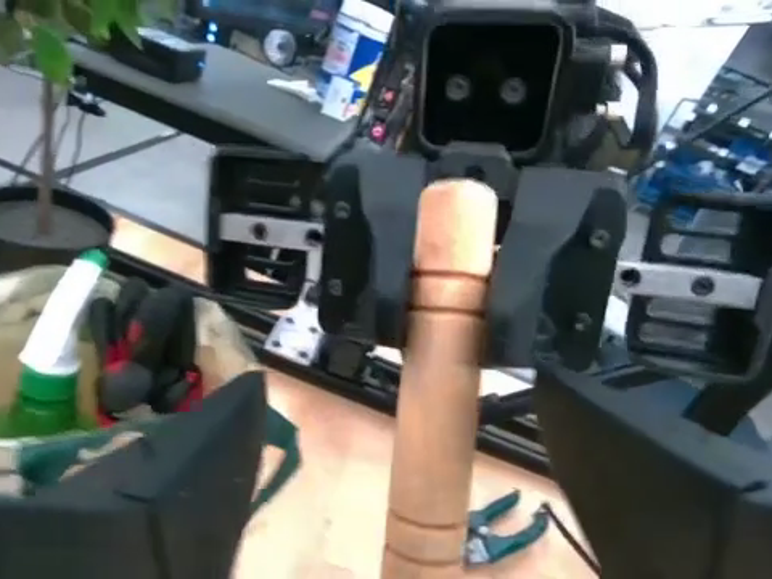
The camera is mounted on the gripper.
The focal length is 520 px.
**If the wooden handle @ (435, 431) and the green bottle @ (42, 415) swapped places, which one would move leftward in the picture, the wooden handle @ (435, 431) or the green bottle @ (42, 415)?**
the wooden handle

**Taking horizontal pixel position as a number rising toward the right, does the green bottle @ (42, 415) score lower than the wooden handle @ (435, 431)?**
yes

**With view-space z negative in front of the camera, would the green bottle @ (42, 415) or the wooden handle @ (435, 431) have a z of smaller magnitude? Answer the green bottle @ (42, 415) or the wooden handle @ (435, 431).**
the wooden handle

